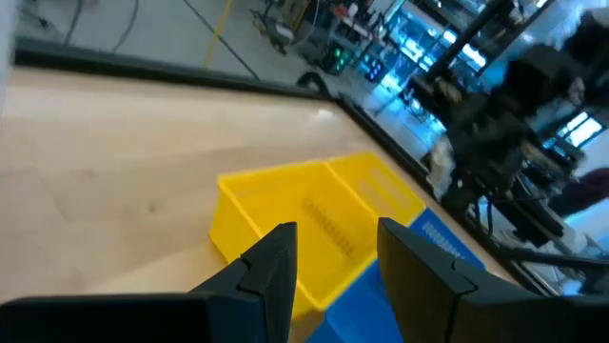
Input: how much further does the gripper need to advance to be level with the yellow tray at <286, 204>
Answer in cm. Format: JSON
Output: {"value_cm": 20.0}
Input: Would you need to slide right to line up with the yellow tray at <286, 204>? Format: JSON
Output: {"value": false}
